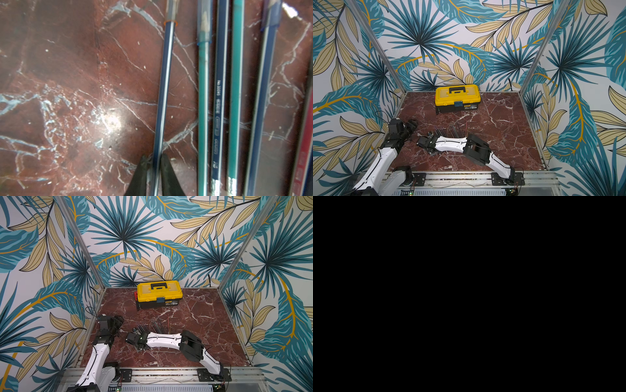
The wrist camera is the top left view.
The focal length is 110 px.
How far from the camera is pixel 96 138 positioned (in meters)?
0.095

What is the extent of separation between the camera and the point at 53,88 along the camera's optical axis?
8.9 cm

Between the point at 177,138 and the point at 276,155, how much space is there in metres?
0.095

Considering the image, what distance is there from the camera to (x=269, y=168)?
0.103 metres

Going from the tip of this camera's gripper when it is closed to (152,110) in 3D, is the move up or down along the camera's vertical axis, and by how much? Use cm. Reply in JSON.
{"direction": "up", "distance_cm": 4.0}

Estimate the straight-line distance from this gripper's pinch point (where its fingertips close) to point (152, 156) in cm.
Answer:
0.3

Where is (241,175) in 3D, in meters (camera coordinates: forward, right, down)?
(0.103, 0.082, 0.068)

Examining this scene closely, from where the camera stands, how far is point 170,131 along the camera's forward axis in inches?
3.79

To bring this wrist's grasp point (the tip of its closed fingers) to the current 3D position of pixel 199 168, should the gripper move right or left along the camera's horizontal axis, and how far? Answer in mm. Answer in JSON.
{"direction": "right", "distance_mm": 39}

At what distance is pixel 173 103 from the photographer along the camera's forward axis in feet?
0.308

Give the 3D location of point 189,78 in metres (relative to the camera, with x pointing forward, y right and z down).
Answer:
(0.092, 0.030, -0.014)

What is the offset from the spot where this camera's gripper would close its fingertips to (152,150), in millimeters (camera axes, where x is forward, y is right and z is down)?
(2, -1, -6)

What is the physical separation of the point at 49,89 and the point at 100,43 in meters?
0.055

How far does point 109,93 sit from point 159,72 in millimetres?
44

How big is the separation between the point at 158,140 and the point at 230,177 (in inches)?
2.82

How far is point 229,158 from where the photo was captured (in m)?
0.096

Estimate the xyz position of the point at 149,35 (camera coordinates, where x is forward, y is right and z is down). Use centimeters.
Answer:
(8.8, -0.4, -4.5)

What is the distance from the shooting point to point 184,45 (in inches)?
3.52

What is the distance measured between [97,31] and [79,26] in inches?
0.54

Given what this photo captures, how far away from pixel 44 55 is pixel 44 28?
0.74 inches

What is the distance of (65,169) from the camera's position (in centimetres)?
9.7

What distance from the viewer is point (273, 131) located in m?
0.100
